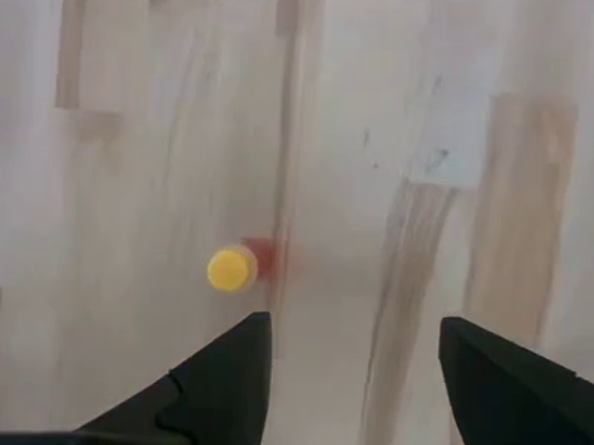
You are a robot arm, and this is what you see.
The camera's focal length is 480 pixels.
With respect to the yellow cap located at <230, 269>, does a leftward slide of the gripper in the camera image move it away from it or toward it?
toward it
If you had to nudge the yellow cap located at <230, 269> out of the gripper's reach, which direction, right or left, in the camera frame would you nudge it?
left
